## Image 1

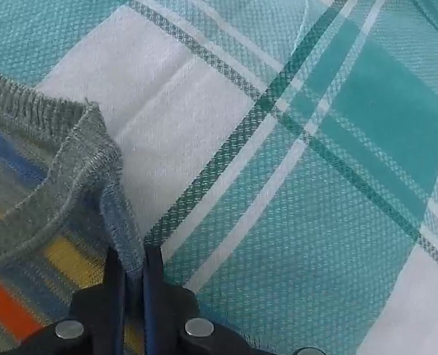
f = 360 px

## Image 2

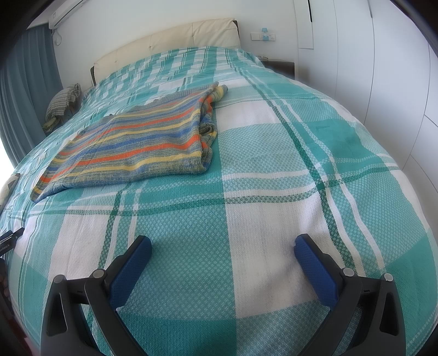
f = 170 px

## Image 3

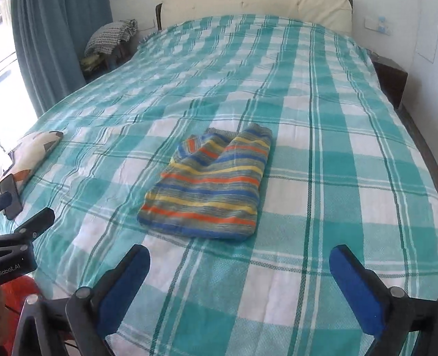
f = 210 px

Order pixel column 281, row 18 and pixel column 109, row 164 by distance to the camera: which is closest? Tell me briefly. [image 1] Closer: pixel column 109, row 164
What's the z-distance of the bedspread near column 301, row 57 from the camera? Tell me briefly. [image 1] I'd say 162mm.
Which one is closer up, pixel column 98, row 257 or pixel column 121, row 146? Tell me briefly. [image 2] Pixel column 98, row 257, it seems.
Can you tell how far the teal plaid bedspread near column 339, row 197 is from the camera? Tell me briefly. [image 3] Roughly 328mm.
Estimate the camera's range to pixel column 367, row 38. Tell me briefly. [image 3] 1143mm, roughly.
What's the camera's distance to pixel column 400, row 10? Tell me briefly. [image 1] It's 205mm away.
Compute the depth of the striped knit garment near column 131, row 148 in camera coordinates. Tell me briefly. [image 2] It's 185mm away.
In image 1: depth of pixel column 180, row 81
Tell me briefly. Looks like 139mm.
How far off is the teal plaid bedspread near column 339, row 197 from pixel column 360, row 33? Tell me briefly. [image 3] It's about 1748mm.
